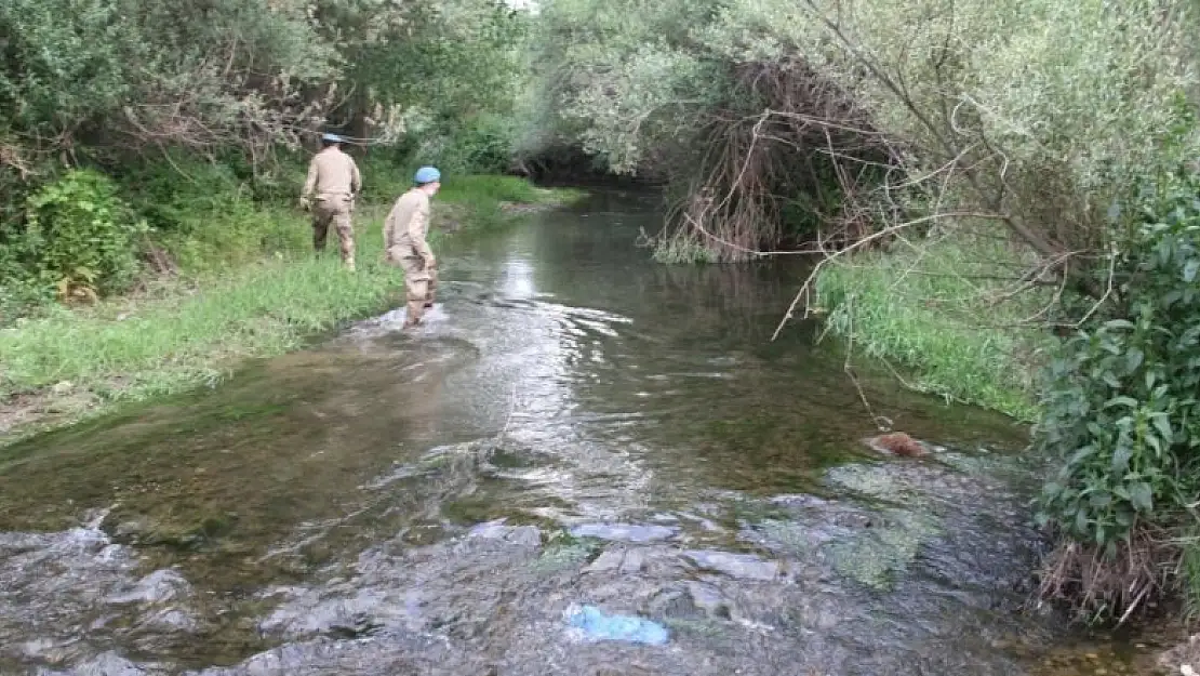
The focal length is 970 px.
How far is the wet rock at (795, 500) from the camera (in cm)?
641.8
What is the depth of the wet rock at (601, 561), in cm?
551.6
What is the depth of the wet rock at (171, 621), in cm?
485.5
